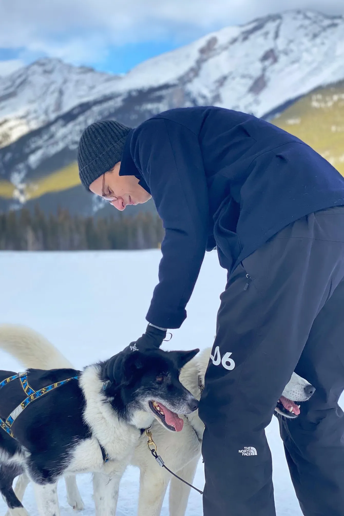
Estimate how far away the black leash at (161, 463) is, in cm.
152.4
